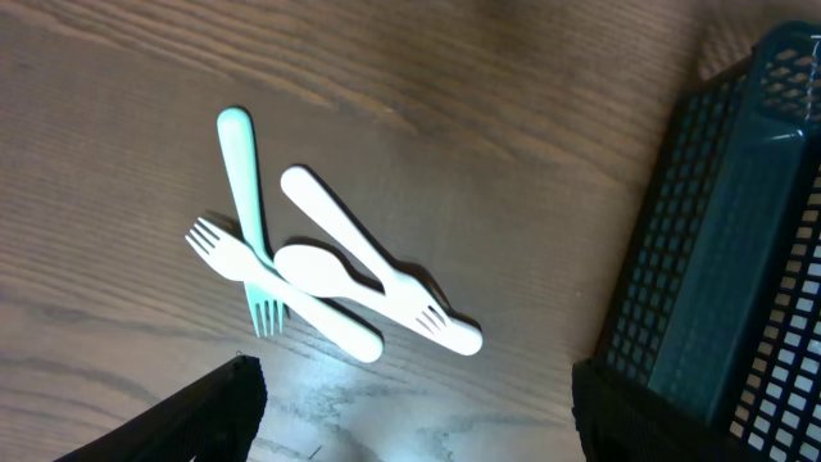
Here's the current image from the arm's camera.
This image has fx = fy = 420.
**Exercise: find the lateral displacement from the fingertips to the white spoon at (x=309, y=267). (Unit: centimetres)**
left by 7.3 cm

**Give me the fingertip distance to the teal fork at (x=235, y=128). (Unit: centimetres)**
25.1 cm

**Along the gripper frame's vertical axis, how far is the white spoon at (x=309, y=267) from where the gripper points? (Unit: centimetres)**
down by 7.9 cm

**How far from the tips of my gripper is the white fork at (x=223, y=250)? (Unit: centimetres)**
23.0 cm

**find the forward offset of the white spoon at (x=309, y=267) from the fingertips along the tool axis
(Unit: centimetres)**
18.1 cm

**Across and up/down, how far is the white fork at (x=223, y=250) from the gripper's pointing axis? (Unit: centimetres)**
left by 13.0 cm and down by 6.5 cm

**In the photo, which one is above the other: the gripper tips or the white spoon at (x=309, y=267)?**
the white spoon at (x=309, y=267)

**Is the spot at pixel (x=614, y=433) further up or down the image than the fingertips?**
down

